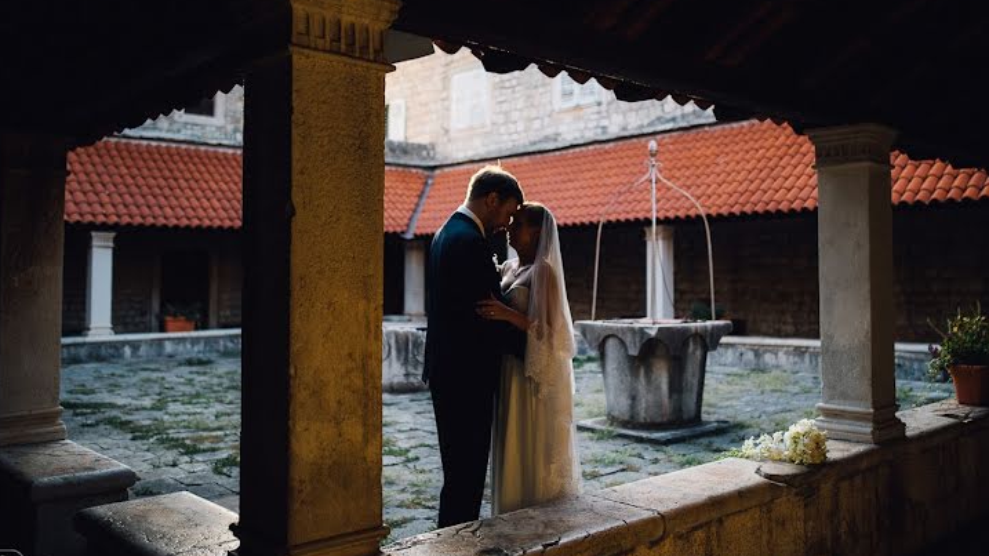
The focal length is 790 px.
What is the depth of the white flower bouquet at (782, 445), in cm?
367.2
